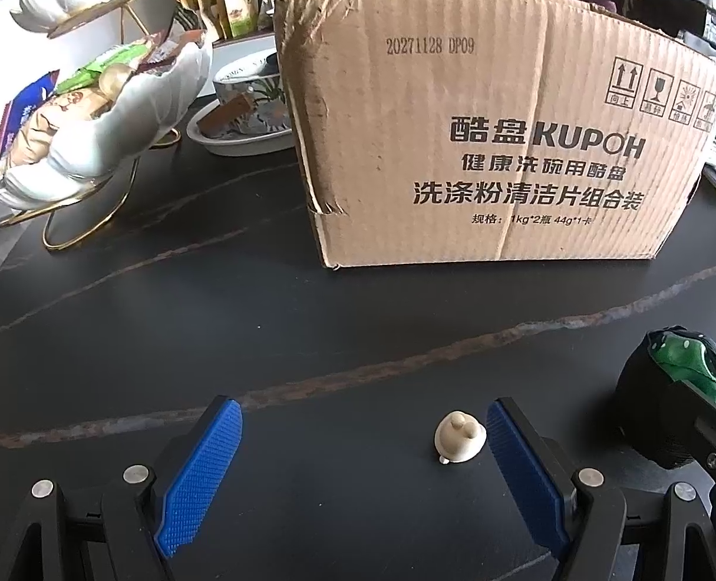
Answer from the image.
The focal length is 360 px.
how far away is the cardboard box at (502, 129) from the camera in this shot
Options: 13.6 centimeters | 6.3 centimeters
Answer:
13.6 centimeters
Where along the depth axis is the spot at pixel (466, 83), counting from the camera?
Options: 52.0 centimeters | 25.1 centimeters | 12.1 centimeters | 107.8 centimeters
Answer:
12.1 centimeters
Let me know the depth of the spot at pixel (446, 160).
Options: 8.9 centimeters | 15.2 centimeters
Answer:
15.2 centimeters
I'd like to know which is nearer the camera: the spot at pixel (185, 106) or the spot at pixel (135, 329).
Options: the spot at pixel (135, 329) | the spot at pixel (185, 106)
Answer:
the spot at pixel (135, 329)
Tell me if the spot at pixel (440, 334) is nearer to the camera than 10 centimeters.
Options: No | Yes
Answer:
No
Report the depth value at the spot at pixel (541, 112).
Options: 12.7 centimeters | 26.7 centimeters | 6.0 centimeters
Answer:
12.7 centimeters
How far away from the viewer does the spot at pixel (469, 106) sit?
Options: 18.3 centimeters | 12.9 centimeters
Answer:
12.9 centimeters
